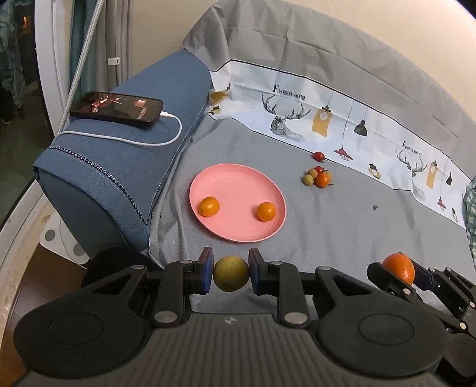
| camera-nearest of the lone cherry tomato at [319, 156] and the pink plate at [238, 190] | pink plate |
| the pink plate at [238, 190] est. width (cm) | 20.0 |
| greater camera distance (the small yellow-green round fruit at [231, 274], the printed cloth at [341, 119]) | printed cloth |
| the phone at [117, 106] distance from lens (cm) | 31.4 |
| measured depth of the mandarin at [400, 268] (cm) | 14.6 |
